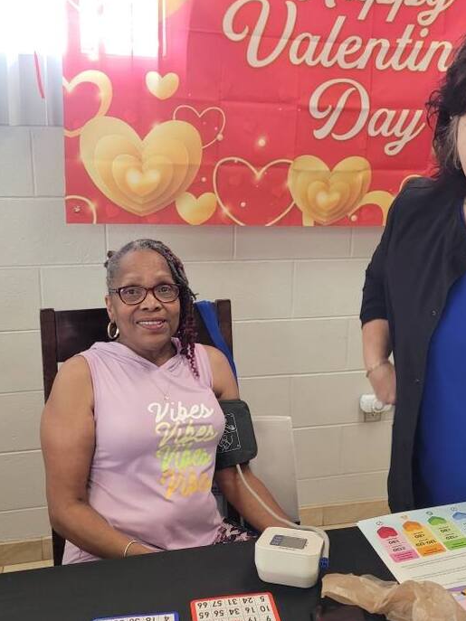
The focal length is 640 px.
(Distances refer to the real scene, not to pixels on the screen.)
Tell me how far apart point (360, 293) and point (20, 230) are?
1.22 meters

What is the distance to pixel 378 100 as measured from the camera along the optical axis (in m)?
2.15

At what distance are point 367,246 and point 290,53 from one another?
2.39 ft

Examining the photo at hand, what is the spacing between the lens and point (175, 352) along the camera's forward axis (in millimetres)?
1590

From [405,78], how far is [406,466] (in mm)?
1383

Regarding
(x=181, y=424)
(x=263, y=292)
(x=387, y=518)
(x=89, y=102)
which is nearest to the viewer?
(x=387, y=518)

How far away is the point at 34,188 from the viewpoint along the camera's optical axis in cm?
203

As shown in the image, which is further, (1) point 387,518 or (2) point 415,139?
(2) point 415,139

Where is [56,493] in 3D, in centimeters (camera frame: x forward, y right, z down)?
(139, -38, 40)

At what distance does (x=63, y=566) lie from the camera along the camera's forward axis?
41.7 inches

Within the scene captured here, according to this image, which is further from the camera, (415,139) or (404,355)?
(415,139)

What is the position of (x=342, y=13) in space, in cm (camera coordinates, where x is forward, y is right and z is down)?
(205, 35, -96)

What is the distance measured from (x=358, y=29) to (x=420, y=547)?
1.66 m

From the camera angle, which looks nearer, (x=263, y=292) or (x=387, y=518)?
(x=387, y=518)

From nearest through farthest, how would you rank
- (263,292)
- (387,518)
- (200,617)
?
(200,617) < (387,518) < (263,292)

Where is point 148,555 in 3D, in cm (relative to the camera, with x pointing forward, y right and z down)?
(108, -14, 42)

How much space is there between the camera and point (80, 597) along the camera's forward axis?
974 mm

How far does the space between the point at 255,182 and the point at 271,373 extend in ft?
2.34

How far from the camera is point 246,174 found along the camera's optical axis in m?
2.09

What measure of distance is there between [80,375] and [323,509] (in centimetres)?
145

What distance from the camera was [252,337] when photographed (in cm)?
231

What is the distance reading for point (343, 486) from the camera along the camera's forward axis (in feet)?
8.35

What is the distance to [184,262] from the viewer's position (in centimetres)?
219
